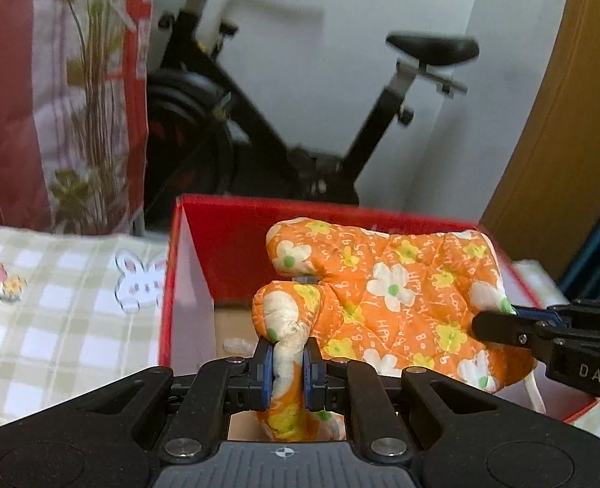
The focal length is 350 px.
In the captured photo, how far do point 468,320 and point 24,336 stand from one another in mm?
383

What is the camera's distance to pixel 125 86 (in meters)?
0.667

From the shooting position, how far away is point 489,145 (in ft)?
2.645

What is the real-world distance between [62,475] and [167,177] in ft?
3.472

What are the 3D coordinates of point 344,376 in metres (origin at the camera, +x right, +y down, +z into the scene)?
(0.014, 0.040, 0.101)

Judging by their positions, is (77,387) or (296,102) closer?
(77,387)

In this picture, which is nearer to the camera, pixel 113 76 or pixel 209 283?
pixel 209 283

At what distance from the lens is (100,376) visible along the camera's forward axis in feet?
0.836

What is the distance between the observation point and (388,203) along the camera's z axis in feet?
4.477

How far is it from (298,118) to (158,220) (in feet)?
1.947

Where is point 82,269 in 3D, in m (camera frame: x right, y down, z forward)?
(-0.248, 0.026, 0.344)

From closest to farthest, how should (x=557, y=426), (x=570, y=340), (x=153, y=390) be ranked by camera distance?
(x=557, y=426), (x=153, y=390), (x=570, y=340)

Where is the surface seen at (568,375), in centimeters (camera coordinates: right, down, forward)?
(12.3, 5.7, 11.6)

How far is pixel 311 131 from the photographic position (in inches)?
47.27

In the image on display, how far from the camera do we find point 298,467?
5.3cm

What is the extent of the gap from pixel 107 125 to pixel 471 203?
2.965ft

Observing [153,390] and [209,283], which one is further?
[209,283]

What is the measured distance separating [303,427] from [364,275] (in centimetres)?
9.7

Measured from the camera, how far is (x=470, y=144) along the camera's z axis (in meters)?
0.902

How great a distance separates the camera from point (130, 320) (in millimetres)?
311

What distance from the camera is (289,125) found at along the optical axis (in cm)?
118.8

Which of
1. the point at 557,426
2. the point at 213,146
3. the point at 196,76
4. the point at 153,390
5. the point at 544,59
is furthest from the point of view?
the point at 213,146

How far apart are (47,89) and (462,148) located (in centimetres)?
104.1
